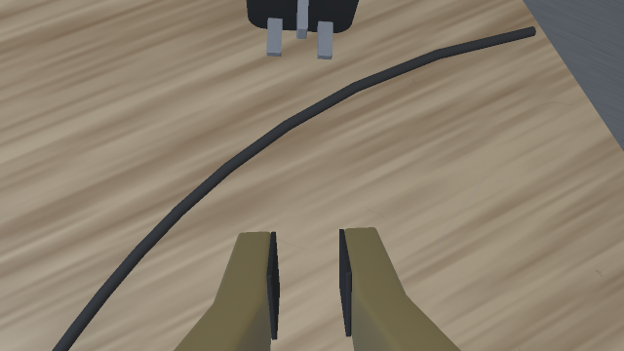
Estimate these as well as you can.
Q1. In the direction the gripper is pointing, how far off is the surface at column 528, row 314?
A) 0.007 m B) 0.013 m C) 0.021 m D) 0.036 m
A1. D)

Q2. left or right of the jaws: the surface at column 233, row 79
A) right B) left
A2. B)

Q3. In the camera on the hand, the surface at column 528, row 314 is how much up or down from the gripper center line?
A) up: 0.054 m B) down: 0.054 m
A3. B)

